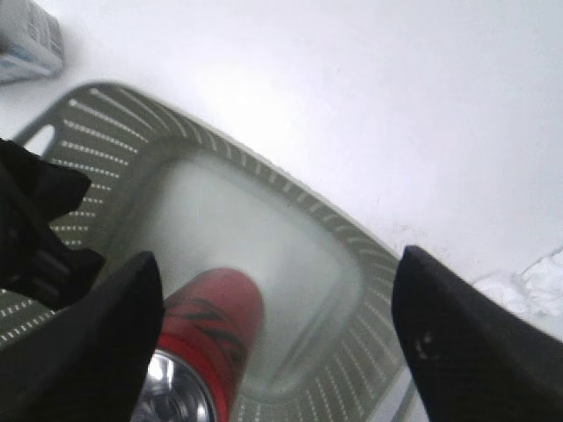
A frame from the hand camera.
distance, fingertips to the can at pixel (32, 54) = 0.258 metres.
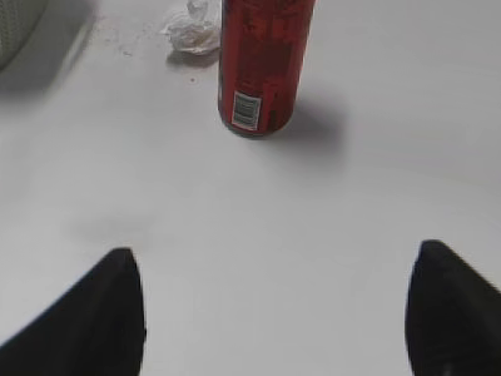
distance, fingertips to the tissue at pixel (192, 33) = 0.366 metres.
